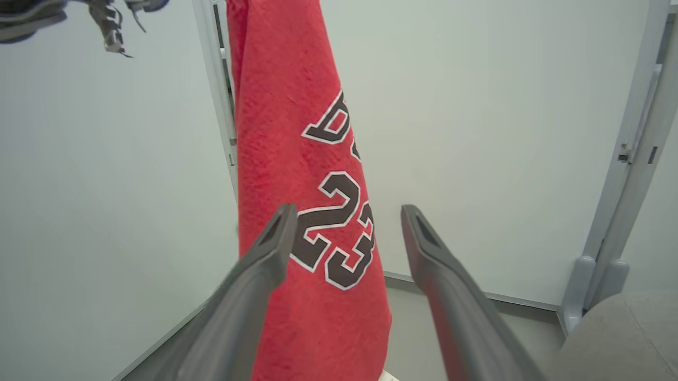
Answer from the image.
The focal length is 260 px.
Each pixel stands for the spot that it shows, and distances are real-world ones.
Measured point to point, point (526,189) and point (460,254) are 24 cm apart.
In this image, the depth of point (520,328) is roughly 71 cm.
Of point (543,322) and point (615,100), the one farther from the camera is point (543,322).
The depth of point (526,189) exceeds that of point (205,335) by 55 cm.
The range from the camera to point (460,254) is 74 cm.
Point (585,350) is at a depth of 37 cm.
